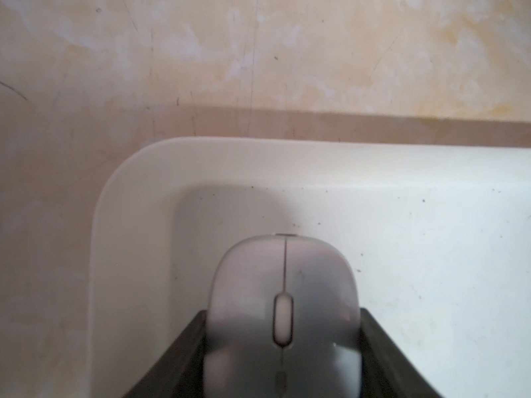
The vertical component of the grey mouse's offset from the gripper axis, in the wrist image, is 1.7cm up.
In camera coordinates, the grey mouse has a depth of 8.1cm.
